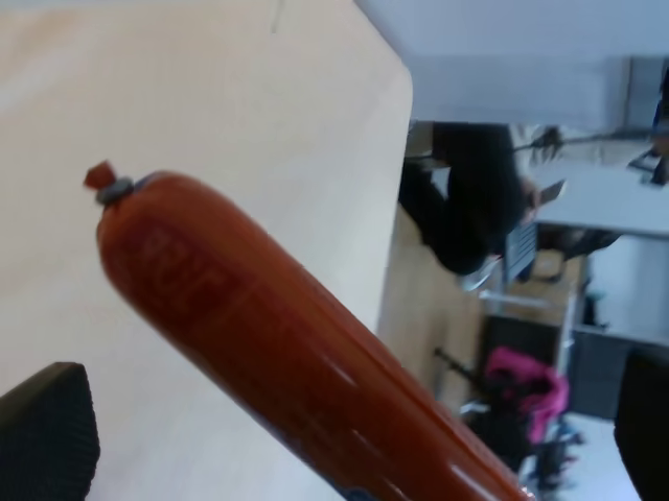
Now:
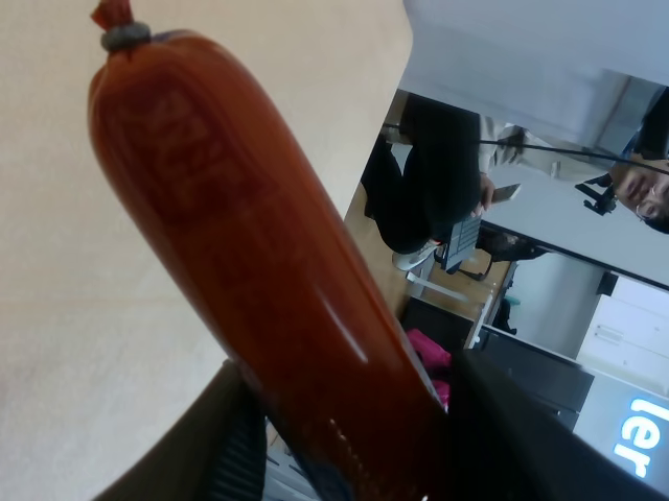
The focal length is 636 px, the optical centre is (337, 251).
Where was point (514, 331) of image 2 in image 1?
[606, 327]
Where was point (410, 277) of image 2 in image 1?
[483, 295]
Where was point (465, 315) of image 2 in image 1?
[550, 321]
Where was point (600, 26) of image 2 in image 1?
[585, 19]
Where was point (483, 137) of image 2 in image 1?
[516, 144]
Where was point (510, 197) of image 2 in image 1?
[558, 195]
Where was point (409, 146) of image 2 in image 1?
[447, 169]
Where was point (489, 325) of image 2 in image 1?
[578, 326]
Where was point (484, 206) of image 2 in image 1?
[534, 209]
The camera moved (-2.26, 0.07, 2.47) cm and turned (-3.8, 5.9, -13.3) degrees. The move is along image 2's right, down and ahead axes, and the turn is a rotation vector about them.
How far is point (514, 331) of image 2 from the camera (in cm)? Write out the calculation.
Same point in image 1: (606, 327)
Lens distortion: small
Without the rotation = (606, 327) rotated by (3.8, -5.9, 13.3) degrees = (512, 333)
Disparity in x = 512 - 514 = -2 px, too small to triangulate
Estimated depth ≈ 513.0 cm
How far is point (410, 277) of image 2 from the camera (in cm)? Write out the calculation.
Same point in image 1: (483, 295)
Lens distortion: small
Without the rotation = (483, 295) rotated by (3.8, -5.9, 13.3) degrees = (407, 277)
Disparity in x = 407 - 410 = -3 px, too small to triangulate
Estimated depth ≈ 532.1 cm
